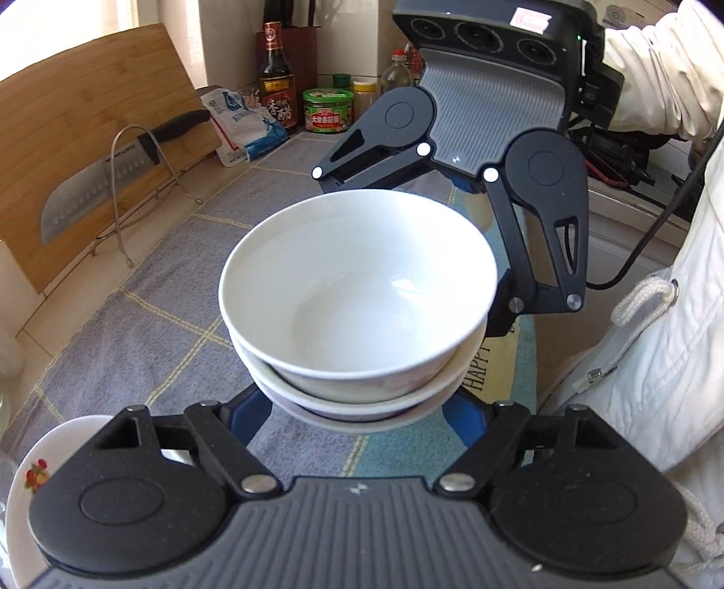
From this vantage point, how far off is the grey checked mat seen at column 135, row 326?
about 27.4 centimetres
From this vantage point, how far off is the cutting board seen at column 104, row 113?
about 27.9 centimetres
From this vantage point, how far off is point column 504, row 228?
about 14.4 centimetres
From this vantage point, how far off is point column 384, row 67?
about 62.6 centimetres
